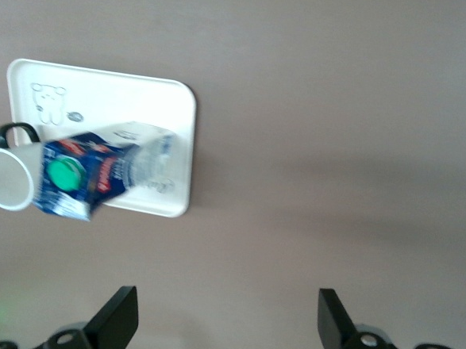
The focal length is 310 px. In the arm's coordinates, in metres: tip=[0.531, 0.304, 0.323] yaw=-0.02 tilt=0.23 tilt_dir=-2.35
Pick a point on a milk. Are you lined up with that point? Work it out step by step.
Milk: pixel (90, 174)
Spot straight below the gripper: (275, 164)
Error right in the image: about -0.176 m
Error up in the image: about 0.026 m (measured in the arm's xy plane; from this camera angle, the point appears below the landing spot)
Image right, in the arm's axes = (cos(yaw), sin(yaw)) = (cos(-0.02), sin(-0.02)) = (1.000, -0.020)
Image up, in the arm's axes = (-sin(yaw), cos(yaw)) = (0.020, 1.000)
Move = error right * image right + error up * image up = -0.176 * (1.000, -0.020) + 0.026 * (0.020, 1.000) = (-0.175, 0.030) m
New position = tip + move = (0.531, 0.304) + (-0.175, 0.030) = (0.356, 0.334) m
Length of the move = sqrt((-0.175)^2 + 0.030^2) = 0.178 m
Lined up (within 0.02 m)? 0.178 >= 0.02, so no
